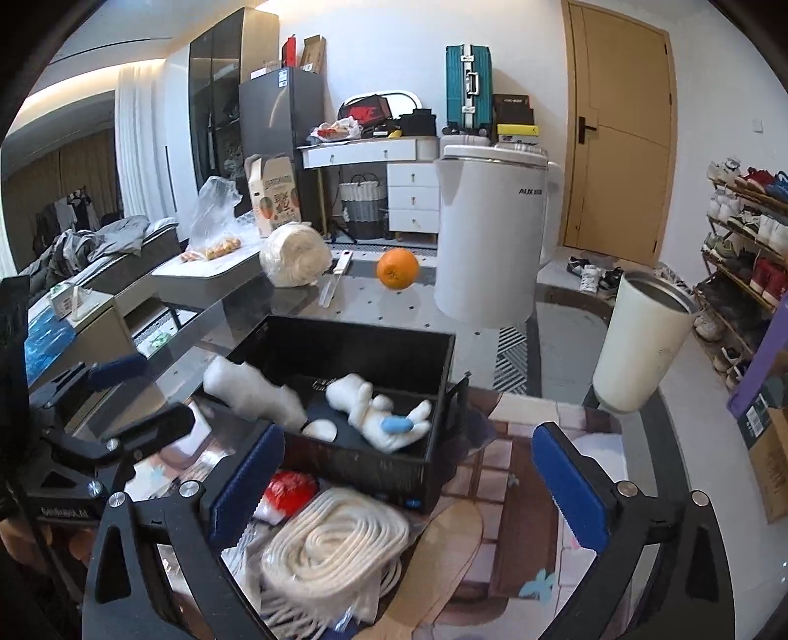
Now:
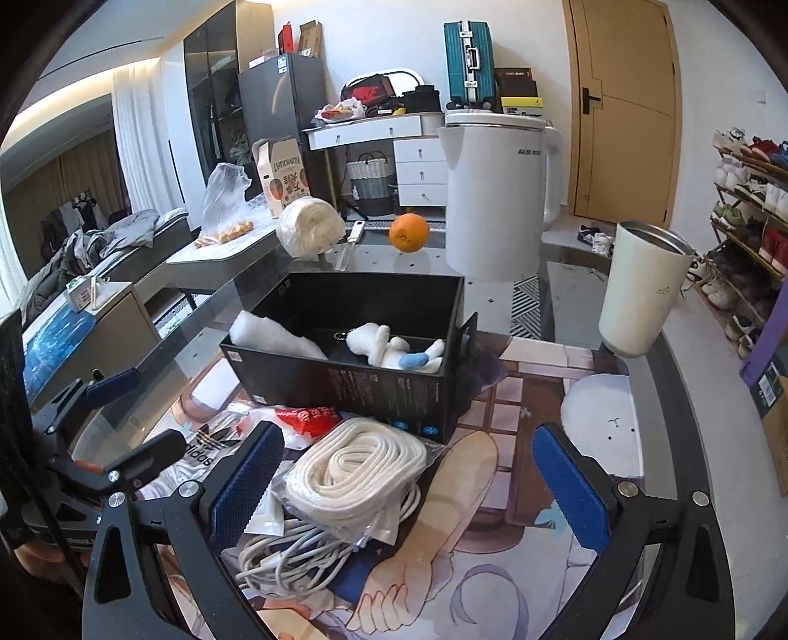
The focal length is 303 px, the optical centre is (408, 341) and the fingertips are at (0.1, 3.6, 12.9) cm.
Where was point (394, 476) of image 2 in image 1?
[374, 559]
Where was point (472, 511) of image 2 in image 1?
[454, 585]
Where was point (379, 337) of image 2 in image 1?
[361, 396]
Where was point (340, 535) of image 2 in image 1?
[319, 613]
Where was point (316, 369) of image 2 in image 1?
[292, 438]
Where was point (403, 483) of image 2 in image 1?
[384, 563]
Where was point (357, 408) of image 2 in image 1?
[336, 476]
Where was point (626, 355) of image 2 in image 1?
[619, 412]
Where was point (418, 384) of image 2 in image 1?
[402, 467]
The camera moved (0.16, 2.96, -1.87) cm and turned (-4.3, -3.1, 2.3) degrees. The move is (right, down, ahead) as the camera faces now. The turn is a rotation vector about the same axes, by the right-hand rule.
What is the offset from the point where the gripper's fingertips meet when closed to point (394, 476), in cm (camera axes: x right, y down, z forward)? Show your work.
Match in image 1: (374, 559)
Lens distortion: too large to triangulate
Estimated depth ≈ 15.3 cm
Right of the camera ≈ -0.8 cm
Down from the camera ≈ 7.4 cm
Offset = (right, down, depth) - fingertips = (-0.8, 7.4, 15.3) - (0.1, 3.6, 12.9) = (-0.9, 3.8, 2.4) cm
Is that point where the fingertips would close? no
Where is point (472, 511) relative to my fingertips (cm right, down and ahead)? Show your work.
Match in image 1: (454, 585)
Lens distortion: too large to triangulate
Estimated depth ≈ 17.0 cm
Right of the camera ≈ 4.1 cm
Down from the camera ≈ 11.0 cm
Offset = (right, down, depth) - fingertips = (4.1, 11.0, 17.0) - (0.1, 3.6, 12.9) = (4.0, 7.4, 4.1) cm
Is that point where the fingertips would close? no
